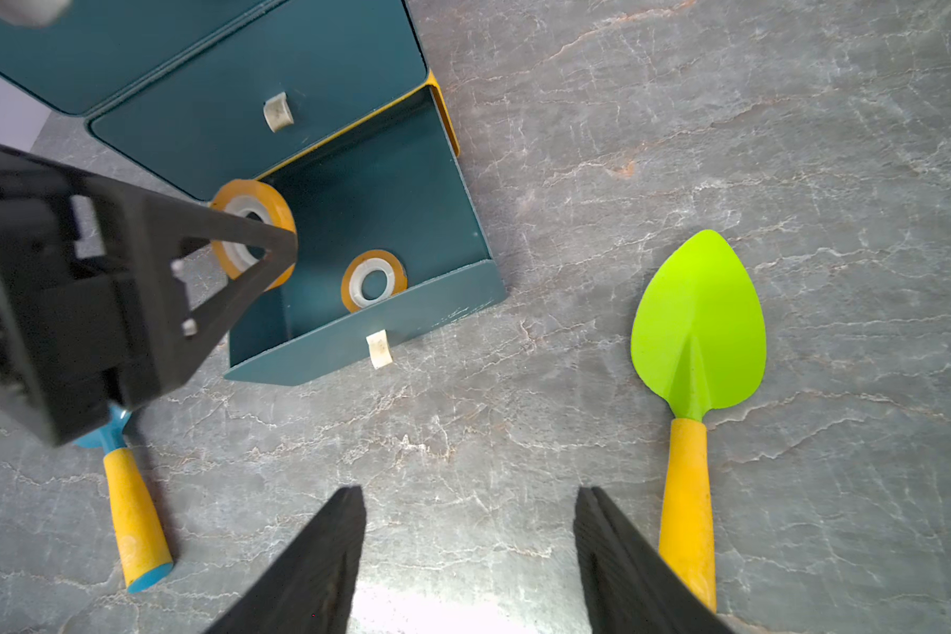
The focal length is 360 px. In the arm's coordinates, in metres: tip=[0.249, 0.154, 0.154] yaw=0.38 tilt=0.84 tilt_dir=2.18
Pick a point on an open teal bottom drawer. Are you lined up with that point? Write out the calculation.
Open teal bottom drawer: at (422, 313)
Where the gripper would land if it went straight down: (521, 476)
Offset right in the picture ≈ -0.058 m
Offset up in the picture ≈ 0.093 m
Picture right, in the arm's axes = (cos(yaw), sin(yaw)) = (cos(0.38), sin(0.38)) = (0.929, 0.371)
Picture up, in the arm's axes = (-sin(yaw), cos(yaw)) = (-0.371, 0.929)
Move = offset right × picture right + offset up × picture up = -0.058 × (0.929, 0.371) + 0.093 × (-0.371, 0.929) = (-0.088, 0.065) m
New position = tip + move = (0.249, 0.154) + (-0.088, 0.065) = (0.161, 0.219) m
Length of the move = √((-0.088)² + 0.065²) = 0.109 m
Lined up (within 0.02 m)? 0.109 ≥ 0.02, so no
